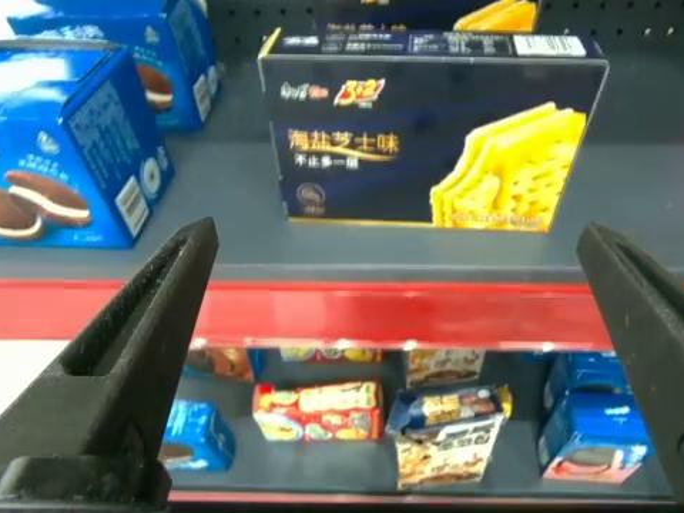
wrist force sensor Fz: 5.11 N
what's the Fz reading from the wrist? 5.11 N
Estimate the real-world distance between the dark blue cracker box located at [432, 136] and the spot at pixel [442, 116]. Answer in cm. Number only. 1.2
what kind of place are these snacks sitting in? They're on grey store-style shelves with a red front edge.
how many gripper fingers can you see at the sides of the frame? Two gripper fingers are visible, one on each side.
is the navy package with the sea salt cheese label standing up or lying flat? It's standing upright on its long edge.
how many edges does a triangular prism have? 9 edges
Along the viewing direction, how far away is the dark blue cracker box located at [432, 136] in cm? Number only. 23.0
